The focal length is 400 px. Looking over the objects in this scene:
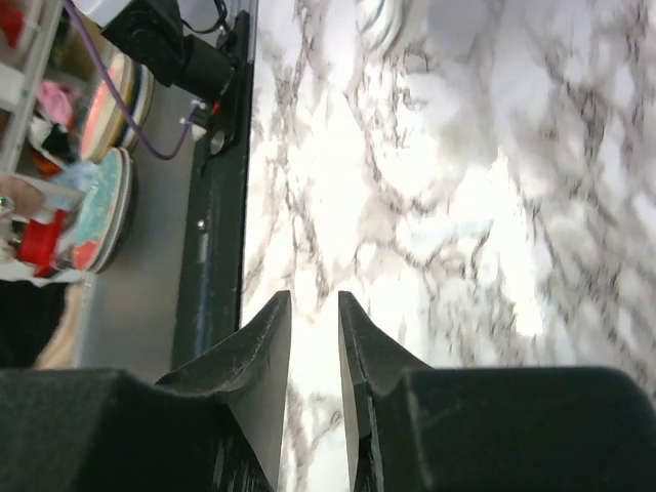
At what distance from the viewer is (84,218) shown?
29.41 inches

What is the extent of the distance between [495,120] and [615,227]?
91mm

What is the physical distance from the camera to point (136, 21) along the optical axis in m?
0.397

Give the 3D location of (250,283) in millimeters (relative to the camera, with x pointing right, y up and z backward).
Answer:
(-76, -34, -384)

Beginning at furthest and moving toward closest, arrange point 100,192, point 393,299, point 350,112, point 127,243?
point 100,192 > point 127,243 > point 350,112 > point 393,299

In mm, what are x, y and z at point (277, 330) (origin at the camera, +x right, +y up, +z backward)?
(-15, -23, -114)

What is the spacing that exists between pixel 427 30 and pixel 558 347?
0.231 m

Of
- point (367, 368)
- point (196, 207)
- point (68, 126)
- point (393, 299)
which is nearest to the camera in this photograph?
point (367, 368)

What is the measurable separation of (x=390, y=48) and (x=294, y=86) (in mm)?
122

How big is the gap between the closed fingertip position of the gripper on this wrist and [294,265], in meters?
0.194

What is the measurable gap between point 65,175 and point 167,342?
1.821 metres

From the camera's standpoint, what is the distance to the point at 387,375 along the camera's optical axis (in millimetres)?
75

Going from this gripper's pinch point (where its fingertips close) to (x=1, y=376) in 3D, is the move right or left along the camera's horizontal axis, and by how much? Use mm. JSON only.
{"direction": "left", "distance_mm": 23}

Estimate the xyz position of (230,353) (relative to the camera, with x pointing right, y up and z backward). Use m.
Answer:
(-0.023, -0.024, -0.091)

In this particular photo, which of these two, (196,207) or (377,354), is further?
(196,207)

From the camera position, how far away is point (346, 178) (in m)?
0.317

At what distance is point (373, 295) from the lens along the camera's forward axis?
273 millimetres

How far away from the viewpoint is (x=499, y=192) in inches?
8.82

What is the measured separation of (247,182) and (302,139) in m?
0.091

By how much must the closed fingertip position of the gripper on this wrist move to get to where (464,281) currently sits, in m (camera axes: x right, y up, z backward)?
(0.082, 0.001, -0.078)

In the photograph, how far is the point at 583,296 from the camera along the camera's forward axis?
0.602 ft

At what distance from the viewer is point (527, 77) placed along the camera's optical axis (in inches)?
8.89

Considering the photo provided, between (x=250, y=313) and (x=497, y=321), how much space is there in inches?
9.10

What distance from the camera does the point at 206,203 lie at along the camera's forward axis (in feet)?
1.590

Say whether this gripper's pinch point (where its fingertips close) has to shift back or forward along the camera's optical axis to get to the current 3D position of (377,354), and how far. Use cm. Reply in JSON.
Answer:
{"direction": "back", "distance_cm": 6.1}

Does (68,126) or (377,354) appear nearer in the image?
(377,354)
